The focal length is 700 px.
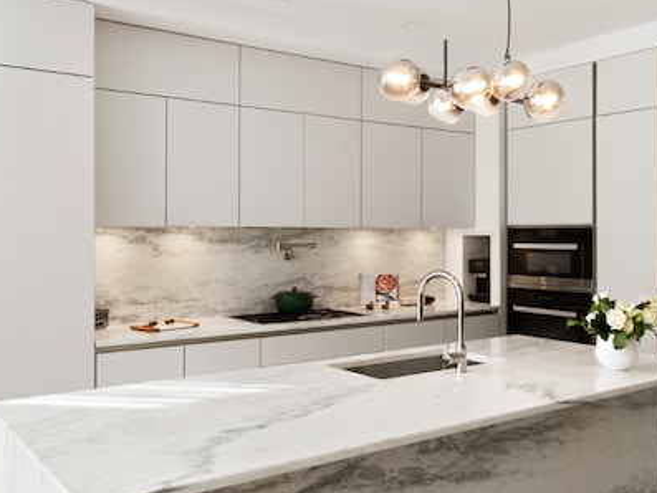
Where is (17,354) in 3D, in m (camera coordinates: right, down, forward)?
(-1.49, 0.52, 3.32)

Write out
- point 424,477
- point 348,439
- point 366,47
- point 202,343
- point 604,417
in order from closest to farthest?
point 348,439 < point 424,477 < point 604,417 < point 202,343 < point 366,47

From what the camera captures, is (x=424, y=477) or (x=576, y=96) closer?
(x=424, y=477)

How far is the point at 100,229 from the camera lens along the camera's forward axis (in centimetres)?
411

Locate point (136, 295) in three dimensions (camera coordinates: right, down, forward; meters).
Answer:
(-1.18, 0.30, 4.26)

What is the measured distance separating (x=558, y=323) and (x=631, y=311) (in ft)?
7.46

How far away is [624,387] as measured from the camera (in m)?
2.48

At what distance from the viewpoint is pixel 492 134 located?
5325mm

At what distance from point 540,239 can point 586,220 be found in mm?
399

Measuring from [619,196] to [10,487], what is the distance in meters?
3.97

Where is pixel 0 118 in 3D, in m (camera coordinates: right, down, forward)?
(-1.55, -0.61, 3.27)

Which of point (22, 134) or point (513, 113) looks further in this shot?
point (513, 113)

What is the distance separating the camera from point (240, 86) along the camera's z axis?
4.28 m

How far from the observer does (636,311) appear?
2.75 meters

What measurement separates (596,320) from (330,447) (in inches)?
59.2

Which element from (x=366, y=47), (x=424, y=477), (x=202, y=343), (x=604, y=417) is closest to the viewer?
(x=424, y=477)

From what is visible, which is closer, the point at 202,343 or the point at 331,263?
the point at 202,343

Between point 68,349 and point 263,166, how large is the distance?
163cm

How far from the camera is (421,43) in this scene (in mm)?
4835

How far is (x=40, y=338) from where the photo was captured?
3386mm

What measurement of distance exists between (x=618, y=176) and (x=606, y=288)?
0.74 meters

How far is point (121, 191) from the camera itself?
3.83m

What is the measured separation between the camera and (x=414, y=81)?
2508 millimetres
